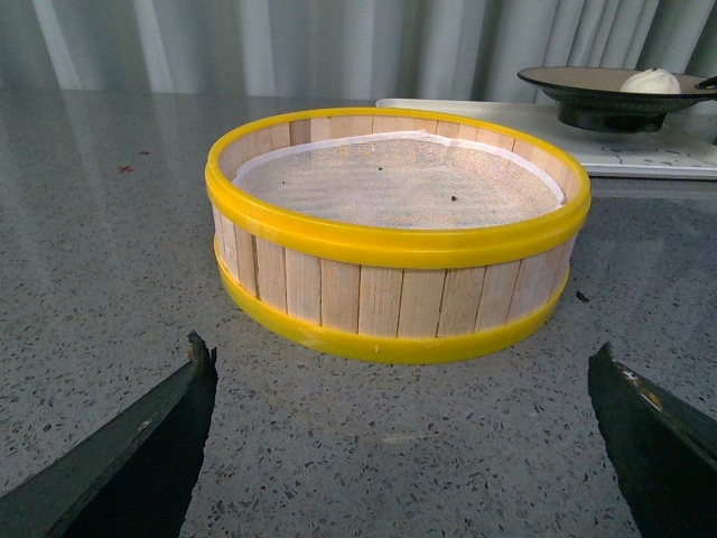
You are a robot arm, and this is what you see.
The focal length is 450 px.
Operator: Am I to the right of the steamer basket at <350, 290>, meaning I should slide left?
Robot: yes
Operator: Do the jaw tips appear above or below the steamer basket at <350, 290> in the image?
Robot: below
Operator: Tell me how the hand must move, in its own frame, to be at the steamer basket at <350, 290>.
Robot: left by 1.2 cm; down by 3.2 cm; forward by 8.5 cm
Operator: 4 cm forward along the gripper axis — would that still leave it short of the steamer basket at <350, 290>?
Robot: yes
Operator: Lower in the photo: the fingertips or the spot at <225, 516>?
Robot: the spot at <225, 516>
